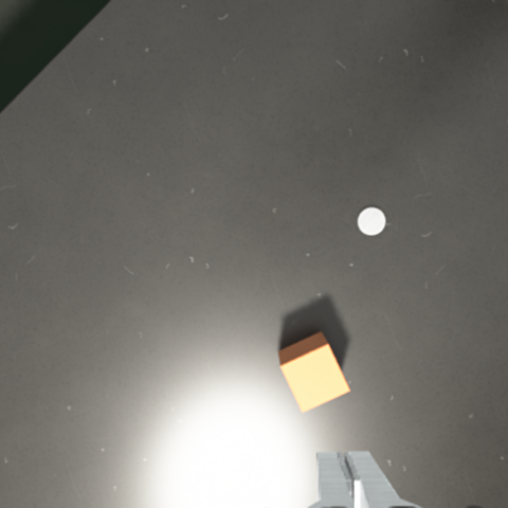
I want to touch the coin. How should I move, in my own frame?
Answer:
0.079 meters right, then 0.078 meters up, then 0.300 meters forward
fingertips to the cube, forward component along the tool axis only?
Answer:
0.260 meters
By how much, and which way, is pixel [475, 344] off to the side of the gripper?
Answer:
0.178 meters right
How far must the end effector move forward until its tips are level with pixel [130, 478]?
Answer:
0.305 meters
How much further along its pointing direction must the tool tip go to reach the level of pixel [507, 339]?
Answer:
0.305 meters
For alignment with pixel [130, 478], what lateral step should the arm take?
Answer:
0.147 meters left
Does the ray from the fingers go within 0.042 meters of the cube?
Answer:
no
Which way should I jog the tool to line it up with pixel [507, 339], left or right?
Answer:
right
